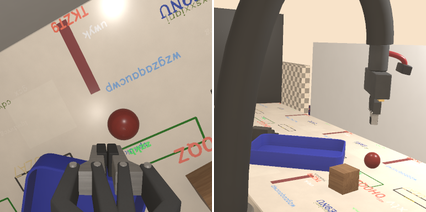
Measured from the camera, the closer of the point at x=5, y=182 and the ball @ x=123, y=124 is the ball @ x=123, y=124.
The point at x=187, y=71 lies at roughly 0.24 metres from the camera.
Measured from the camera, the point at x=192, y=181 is 0.26 metres away.
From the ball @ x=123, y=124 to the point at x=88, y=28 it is 0.14 metres.
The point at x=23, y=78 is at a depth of 0.24 metres.
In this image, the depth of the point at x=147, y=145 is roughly 0.26 metres.
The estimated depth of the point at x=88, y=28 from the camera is 0.23 metres.
